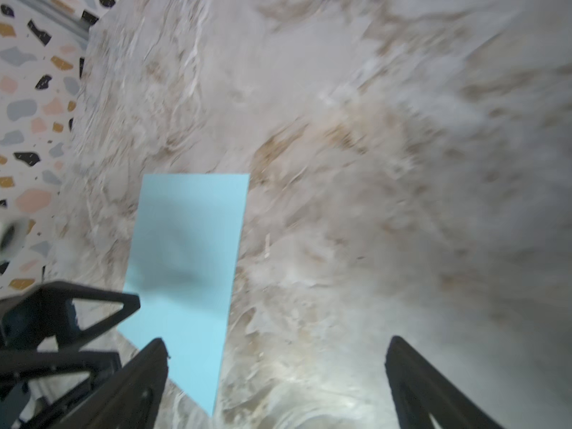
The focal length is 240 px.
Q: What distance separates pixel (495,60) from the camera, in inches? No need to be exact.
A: Roughly 5 inches
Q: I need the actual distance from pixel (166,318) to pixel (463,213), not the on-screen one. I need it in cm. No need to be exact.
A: Roughly 27 centimeters
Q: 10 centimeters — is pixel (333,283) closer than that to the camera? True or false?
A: False
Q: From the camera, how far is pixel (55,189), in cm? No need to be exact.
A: Roughly 58 centimeters
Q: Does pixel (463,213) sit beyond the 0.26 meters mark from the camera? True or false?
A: False
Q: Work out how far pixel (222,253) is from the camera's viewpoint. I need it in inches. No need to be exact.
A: Roughly 9 inches
